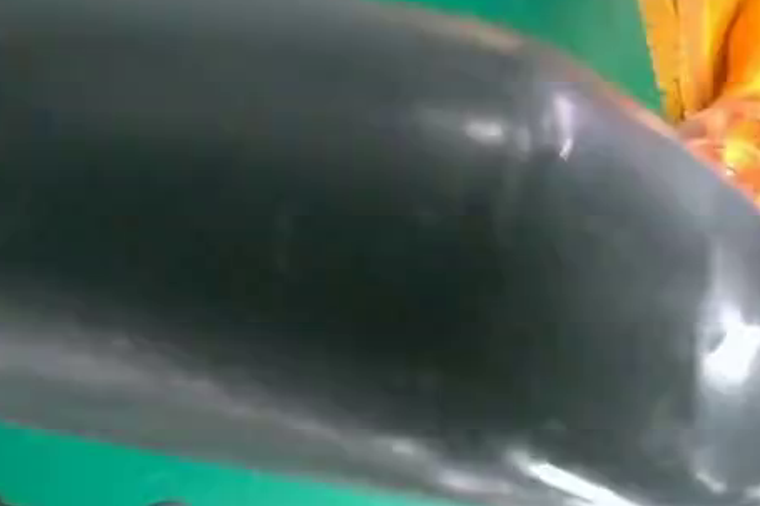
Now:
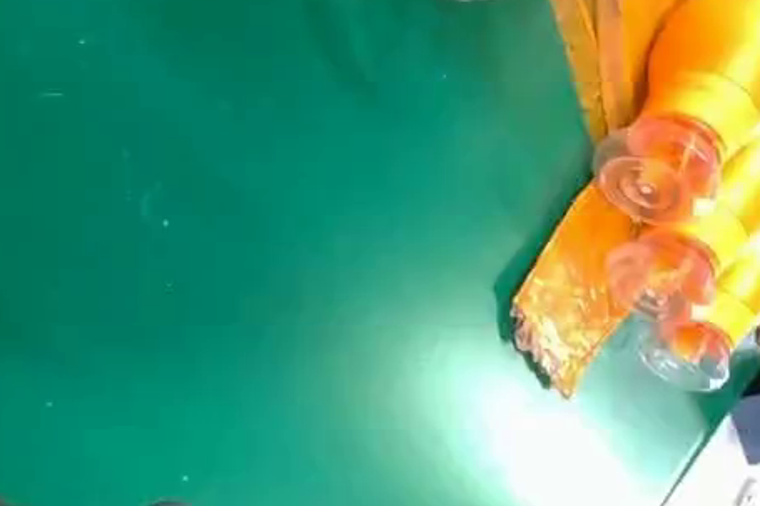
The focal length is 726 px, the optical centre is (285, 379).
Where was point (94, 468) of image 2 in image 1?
[169, 462]
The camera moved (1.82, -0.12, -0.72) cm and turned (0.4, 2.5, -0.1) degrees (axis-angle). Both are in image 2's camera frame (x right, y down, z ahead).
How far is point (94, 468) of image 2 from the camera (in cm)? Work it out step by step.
In image 1: (169, 462)
Lens distortion: small
With the camera's turn undone = (169, 462) rotated by (-0.4, -2.5, 0.1) degrees = (136, 468)
Parallax in x = 136 − 94 = 42 px
Pixels from centre = 136 − 285 = -149 px
Depth = (focal length × move right − pixels from centre × move ahead) / parallax = (726 × 1.82 − (-149) × (-0.72)) / 42 = (1321.32 − 107.28) / 42 = 1214.04 / 42 = 28.9 cm
